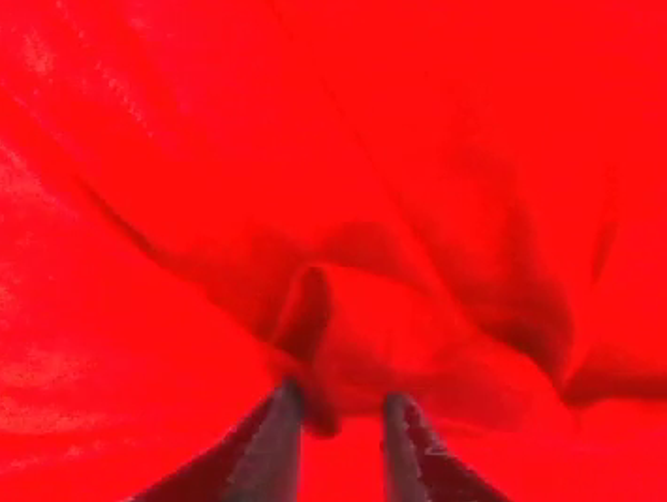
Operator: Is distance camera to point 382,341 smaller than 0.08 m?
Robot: nope
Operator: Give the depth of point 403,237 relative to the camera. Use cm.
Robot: 17 cm
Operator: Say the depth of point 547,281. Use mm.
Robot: 175 mm
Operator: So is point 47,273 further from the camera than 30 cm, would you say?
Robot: nope
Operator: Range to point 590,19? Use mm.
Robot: 154 mm
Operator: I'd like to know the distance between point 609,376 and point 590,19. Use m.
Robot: 0.09 m
